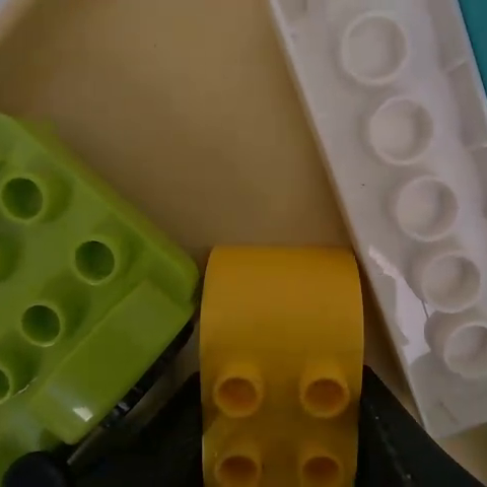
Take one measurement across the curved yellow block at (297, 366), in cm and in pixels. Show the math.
Real size ≈ 3.1 cm
Edge pixels: (200, 366), (362, 366)
Size in pixels = 362 - 200 = 162 px
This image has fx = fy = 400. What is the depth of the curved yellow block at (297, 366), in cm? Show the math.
Depth = focal length * real size / size in pixels = 400 * 3.1 / 162 = 7.7 cm
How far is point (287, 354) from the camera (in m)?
0.075
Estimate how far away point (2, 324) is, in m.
0.074
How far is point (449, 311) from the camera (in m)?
0.080
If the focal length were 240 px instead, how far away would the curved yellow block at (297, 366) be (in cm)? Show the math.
Depth = focal length * real size / size in pixels = 240 * 3.1 / 162 = 4.6 cm
